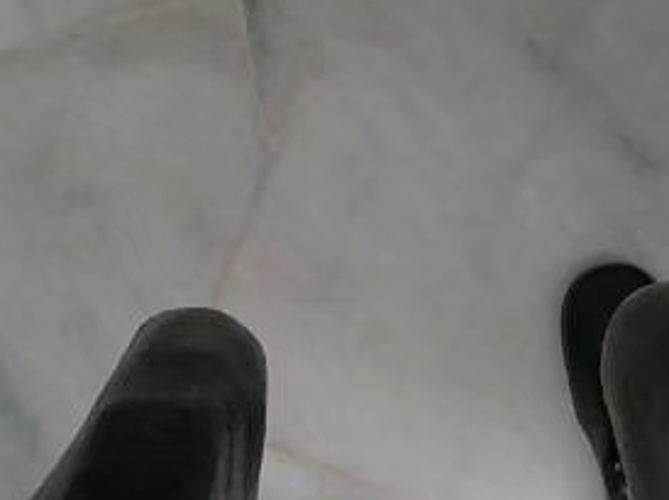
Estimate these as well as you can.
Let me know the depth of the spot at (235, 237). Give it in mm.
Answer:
659 millimeters
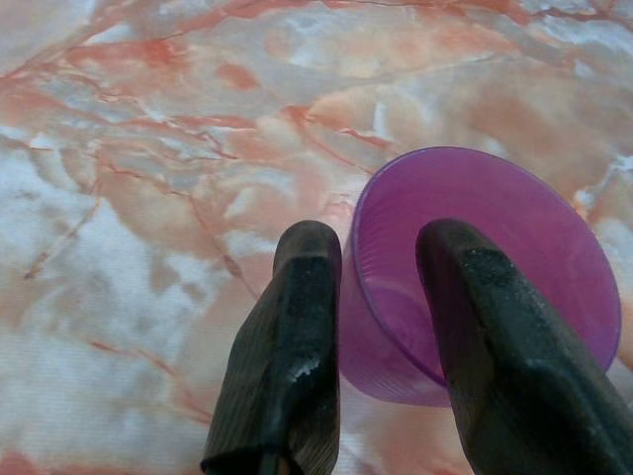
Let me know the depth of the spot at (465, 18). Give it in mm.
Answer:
335 millimeters
